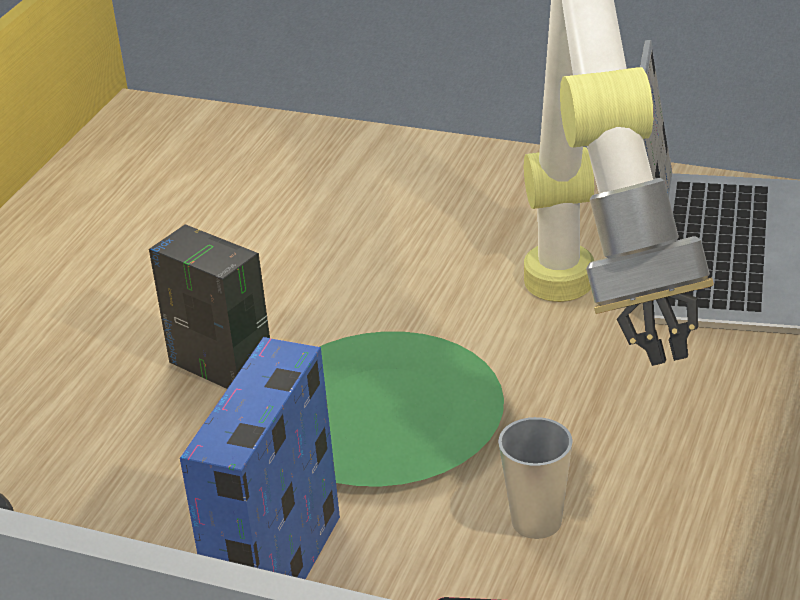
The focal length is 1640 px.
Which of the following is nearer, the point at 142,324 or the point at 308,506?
the point at 308,506

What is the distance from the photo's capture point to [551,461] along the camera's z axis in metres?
1.508

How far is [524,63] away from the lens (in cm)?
411.4

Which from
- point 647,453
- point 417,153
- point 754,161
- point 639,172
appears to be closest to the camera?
point 639,172

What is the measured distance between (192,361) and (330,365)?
0.499ft

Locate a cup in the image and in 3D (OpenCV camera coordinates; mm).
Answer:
(536, 481), at (126, 168, 1519)

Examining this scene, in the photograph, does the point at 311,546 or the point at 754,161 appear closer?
the point at 311,546

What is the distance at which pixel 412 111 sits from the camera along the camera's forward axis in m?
3.950

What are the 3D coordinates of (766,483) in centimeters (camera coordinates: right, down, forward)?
(36.1, 18.1, 161.6)

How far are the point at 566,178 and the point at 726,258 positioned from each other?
24.4 centimetres

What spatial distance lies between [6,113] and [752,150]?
206.9 cm

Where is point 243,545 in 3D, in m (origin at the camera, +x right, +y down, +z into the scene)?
(-0.135, 0.211, 1.414)

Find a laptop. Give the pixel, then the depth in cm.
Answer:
(732, 237), 194.6 cm

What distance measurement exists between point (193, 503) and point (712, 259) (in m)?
0.772

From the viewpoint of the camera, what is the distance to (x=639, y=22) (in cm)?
425.8

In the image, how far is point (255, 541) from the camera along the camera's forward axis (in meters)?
1.413

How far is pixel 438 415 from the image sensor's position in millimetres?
1725

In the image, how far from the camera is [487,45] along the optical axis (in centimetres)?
420.6

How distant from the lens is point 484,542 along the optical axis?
5.163ft
